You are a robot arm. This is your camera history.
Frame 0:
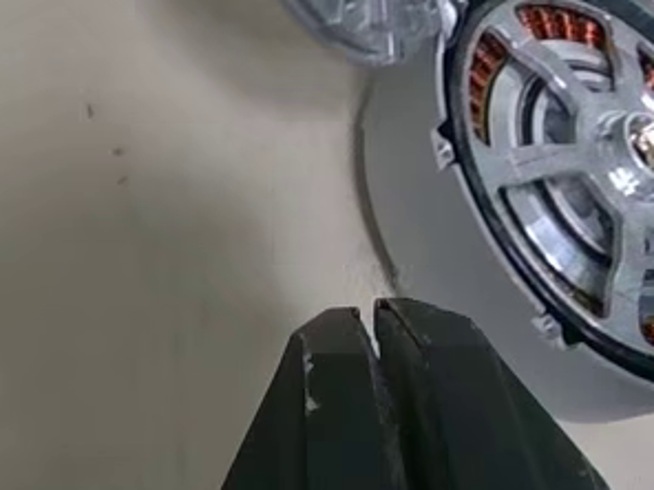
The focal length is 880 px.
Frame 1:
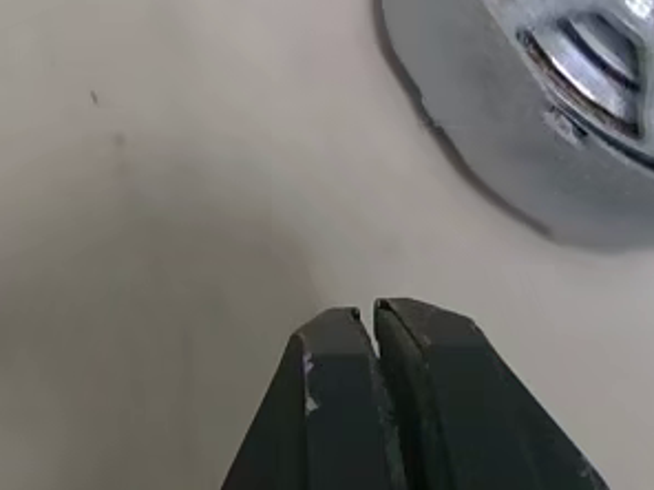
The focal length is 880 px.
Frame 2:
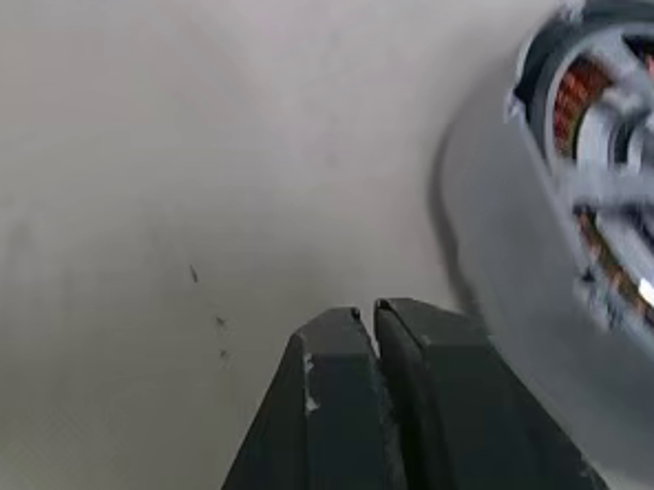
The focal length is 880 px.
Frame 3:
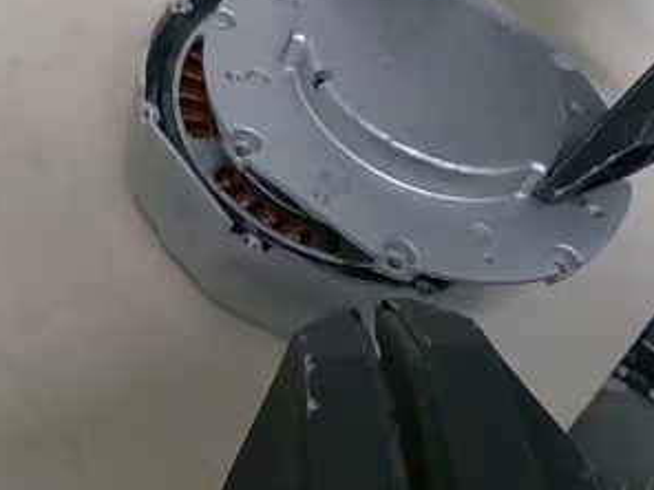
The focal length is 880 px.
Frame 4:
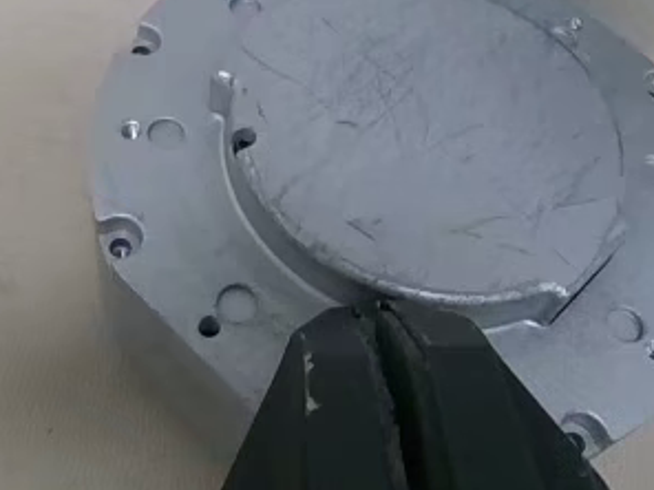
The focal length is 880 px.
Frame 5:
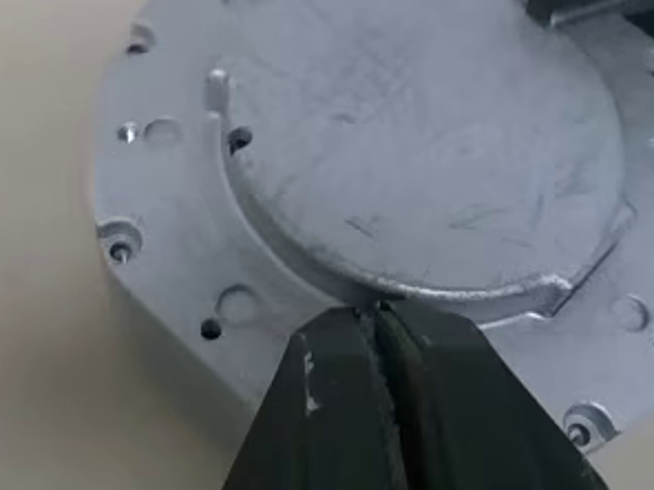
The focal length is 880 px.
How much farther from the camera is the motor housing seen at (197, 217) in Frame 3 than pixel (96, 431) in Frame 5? 0.029 meters.
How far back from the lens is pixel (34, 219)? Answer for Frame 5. ~0.145 meters.
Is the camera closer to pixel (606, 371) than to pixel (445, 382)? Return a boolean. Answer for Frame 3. False
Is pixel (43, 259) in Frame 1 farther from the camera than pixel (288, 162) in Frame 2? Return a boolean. False
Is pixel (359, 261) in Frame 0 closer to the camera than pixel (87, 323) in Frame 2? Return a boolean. False
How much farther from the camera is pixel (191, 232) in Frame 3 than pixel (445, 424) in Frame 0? 0.092 meters.
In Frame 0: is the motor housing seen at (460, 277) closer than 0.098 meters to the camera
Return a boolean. False
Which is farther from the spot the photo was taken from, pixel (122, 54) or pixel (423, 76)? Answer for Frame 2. Pixel (423, 76).
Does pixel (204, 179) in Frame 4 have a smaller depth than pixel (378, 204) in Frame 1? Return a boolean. True
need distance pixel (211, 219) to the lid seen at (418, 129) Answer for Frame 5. ~0.031 meters.
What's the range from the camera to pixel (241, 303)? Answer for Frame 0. ~0.146 meters.
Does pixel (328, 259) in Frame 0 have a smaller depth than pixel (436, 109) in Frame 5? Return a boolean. False
